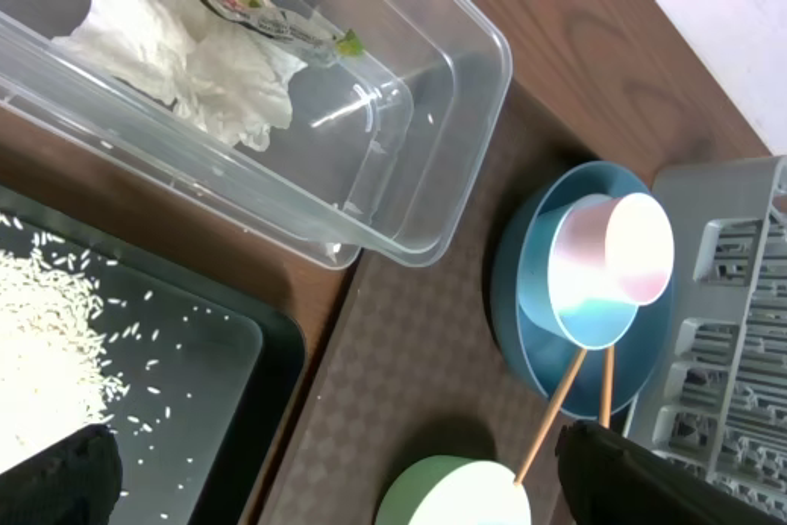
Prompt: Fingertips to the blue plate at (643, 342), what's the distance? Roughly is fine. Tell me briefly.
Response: 0.43 m.

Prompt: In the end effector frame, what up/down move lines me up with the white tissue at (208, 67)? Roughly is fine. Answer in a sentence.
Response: Shift 0.06 m up to line up.

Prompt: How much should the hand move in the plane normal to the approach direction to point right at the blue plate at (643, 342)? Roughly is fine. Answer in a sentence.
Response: The in-plane displacement from the gripper axis to the blue plate at (643, 342) amounts to 0.27 m to the right and 0.17 m down.

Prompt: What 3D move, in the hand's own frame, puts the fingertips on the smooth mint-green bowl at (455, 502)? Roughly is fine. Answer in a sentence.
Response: Shift 0.09 m to the right, 0.24 m down and 0.19 m forward.

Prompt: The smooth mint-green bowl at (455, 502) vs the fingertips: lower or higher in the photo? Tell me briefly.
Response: In the photo, the smooth mint-green bowl at (455, 502) appears lower than the fingertips.

